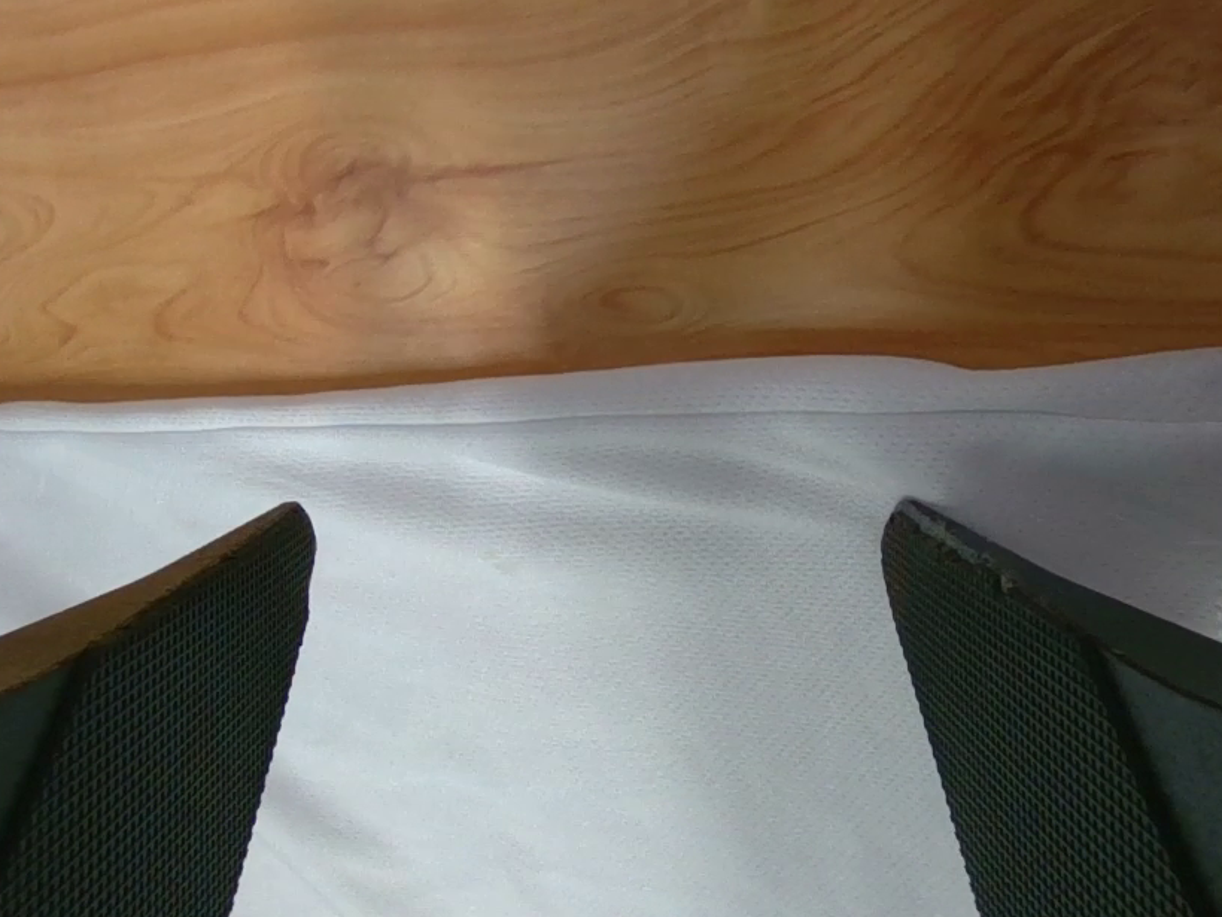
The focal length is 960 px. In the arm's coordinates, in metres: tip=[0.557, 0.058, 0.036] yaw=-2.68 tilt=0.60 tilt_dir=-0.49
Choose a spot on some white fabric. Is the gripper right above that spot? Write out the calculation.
White fabric: at (604, 741)
Spot straight below the gripper: (642, 456)
Offset right in the picture ≈ -0.009 m
Offset up in the picture ≈ -0.068 m
Picture right, in the arm's axes = (cos(yaw), sin(yaw)) = (cos(-2.68), sin(-2.68)) = (-0.895, -0.445)
Picture up, in the arm's axes = (-sin(yaw), cos(yaw)) = (0.445, -0.895)
Move = offset right * picture right + offset up * picture up = -0.009 * (-0.895, -0.445) + (-0.068) * (0.445, -0.895) = (-0.022, 0.065) m
New position = tip + move = (0.557, 0.058) + (-0.022, 0.065) = (0.535, 0.123) m
Length of the move = sqrt((-0.022)^2 + 0.065^2) = 0.069 m
Lined up (within 0.02 m)? 0.069 >= 0.02, so no
